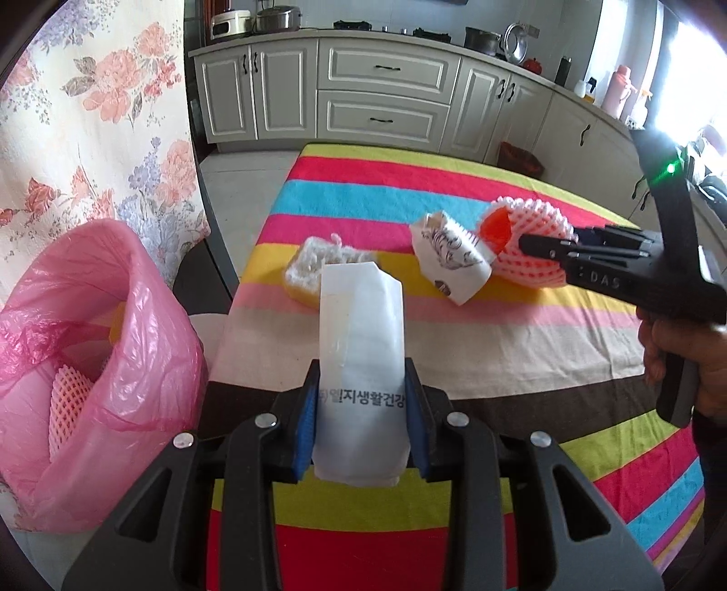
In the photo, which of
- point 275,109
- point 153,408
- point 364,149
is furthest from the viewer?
point 275,109

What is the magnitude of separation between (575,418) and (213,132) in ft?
6.700

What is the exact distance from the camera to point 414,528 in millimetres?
124

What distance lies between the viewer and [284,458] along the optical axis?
0.214 feet

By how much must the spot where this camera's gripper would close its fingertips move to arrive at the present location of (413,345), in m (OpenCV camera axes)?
(0.038, -0.001, 0.066)

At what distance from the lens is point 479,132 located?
1.330 metres

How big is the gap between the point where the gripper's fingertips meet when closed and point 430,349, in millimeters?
82

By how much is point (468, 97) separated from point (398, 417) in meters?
1.673

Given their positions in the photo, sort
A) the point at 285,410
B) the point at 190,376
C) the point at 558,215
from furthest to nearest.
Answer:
the point at 558,215 > the point at 190,376 > the point at 285,410

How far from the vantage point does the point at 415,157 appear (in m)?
0.365

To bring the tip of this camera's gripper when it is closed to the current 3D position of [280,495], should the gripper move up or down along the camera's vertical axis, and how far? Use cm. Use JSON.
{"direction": "down", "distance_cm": 8.2}

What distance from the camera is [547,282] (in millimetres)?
207

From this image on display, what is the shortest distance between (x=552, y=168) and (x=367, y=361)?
5.491ft

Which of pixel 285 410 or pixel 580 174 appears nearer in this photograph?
pixel 285 410

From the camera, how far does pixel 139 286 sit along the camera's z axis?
0.119 meters

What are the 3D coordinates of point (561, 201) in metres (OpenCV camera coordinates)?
(0.334, -0.163, 0.358)

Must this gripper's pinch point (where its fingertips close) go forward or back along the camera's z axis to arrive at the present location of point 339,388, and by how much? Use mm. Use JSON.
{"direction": "back", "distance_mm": 29}

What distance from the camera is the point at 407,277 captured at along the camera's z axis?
231 mm

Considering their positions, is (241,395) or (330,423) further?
(241,395)

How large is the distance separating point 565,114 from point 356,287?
5.528 feet

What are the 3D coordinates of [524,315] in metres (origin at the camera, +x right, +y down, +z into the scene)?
(0.144, 0.015, 0.218)

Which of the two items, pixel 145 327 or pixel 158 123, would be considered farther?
pixel 158 123

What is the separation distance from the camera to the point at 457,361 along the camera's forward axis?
19.1 centimetres

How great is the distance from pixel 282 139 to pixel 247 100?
1.149 ft

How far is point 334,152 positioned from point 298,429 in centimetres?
36.9

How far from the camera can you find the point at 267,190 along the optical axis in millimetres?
1318

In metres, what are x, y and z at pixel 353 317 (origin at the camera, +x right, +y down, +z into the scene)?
(-0.003, 0.007, 0.112)
